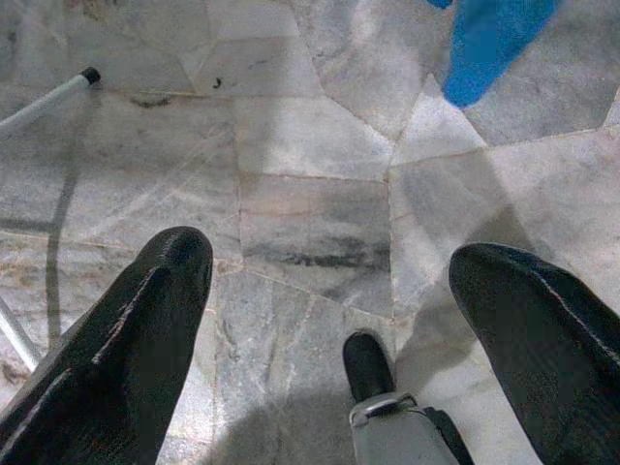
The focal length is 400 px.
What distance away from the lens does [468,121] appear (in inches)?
26.53

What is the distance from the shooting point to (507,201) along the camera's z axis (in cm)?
65.3

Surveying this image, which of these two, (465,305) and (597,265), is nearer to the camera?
(465,305)

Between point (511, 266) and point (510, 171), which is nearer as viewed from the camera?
point (511, 266)

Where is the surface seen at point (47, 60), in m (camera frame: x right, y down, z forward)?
(-0.541, -0.346, 0.782)

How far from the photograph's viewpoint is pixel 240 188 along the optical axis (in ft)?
2.270

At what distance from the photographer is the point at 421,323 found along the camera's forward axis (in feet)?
2.070

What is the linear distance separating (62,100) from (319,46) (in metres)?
0.490

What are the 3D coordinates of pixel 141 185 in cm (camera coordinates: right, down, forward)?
(-31.8, -8.4, 71.4)

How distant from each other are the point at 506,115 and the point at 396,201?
241mm

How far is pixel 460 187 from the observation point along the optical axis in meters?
0.661

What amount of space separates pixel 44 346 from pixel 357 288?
22.33 inches

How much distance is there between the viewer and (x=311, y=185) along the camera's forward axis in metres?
0.680

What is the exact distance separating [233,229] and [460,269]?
1.996 ft

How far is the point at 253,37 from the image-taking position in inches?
28.87

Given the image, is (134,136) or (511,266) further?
(134,136)

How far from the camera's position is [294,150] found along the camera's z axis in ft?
2.276

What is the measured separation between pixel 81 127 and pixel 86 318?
0.827 m

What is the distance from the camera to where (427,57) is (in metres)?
0.694

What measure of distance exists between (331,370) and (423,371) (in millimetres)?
147

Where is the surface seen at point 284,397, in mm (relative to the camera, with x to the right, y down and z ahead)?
(-49, 270, 629)
